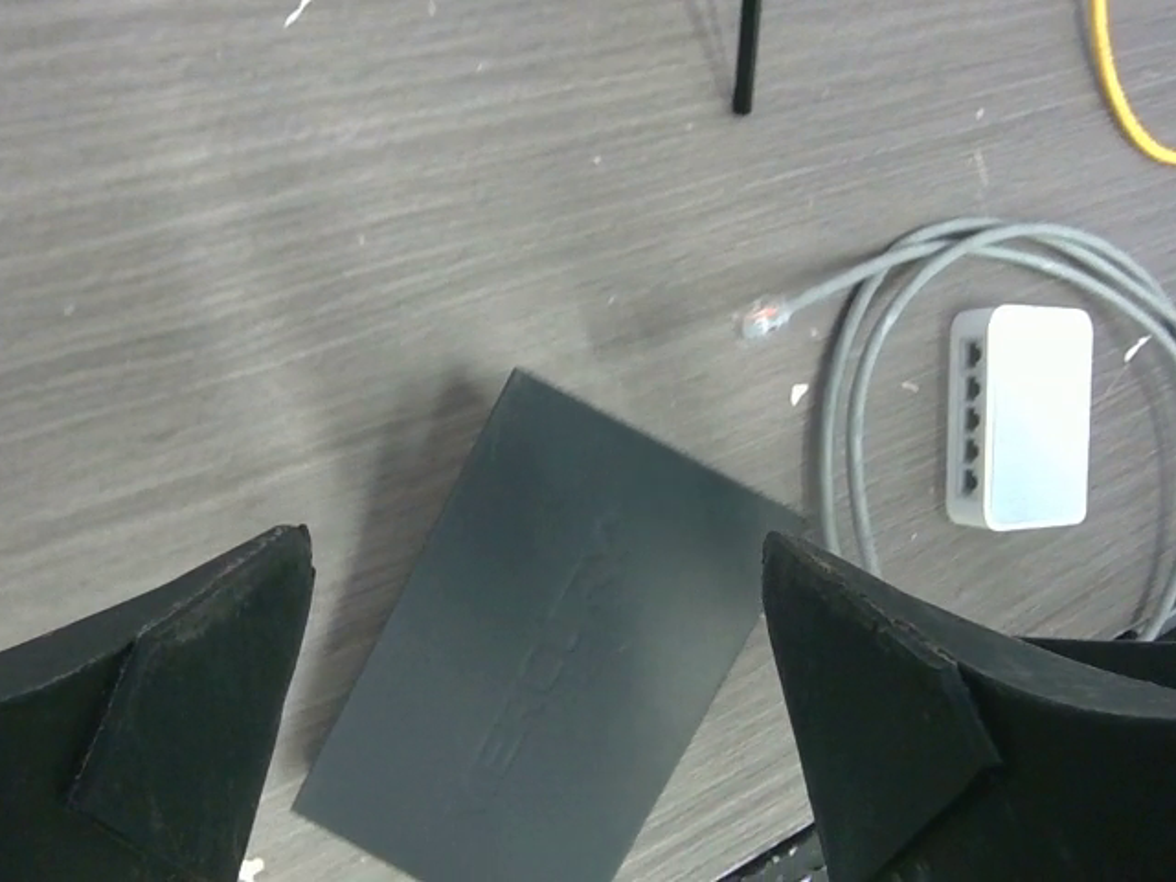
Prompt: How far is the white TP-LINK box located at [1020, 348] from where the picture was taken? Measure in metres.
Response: approx. 0.362 metres

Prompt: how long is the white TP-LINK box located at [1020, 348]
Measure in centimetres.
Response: approx. 10.4 centimetres

